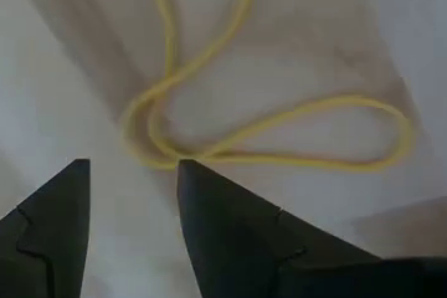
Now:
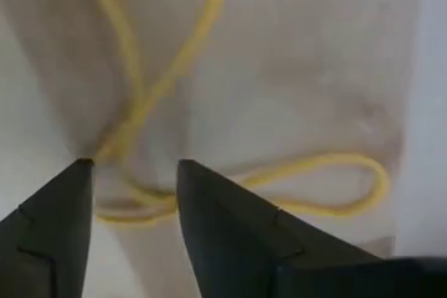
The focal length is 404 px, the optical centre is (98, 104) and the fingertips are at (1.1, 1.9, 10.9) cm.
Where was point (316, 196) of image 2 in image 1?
[334, 152]
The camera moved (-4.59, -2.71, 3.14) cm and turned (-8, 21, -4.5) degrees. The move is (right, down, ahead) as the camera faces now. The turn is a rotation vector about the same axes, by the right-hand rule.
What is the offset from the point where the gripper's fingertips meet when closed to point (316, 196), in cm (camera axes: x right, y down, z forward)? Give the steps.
Match in image 1: (334, 152)
Lens distortion: small
With the camera's turn undone = (334, 152) rotated by (8, -21, 4.5) degrees = (161, 103)
Shift in x = 161 - 316 = -155 px
Pixels from centre = 161 - 98 = 63 px
Depth = (focal length · move right - pixels from centre · move ahead) / shift = (404 · (-4.59) - 63 · 3.14) / (-155) = (-1854.36 - 197.82) / (-155) = -2052.18 / (-155) = 13.2 cm
Right of the camera = (x - centre x) · depth / focal length = (316 - 98) · 13.2 / 404 = 7.1 cm
Down from the camera = (y - centre y) · depth / focal length = (196 - 104) · 13.2 / 404 = 3.0 cm
Offset = (right, down, depth) - fingertips = (7.1, 3.0, 13.2) - (1.1, 1.9, 10.9) = (6.0, 1.1, 2.3) cm
If I closed now, would that point be between the fingertips? no
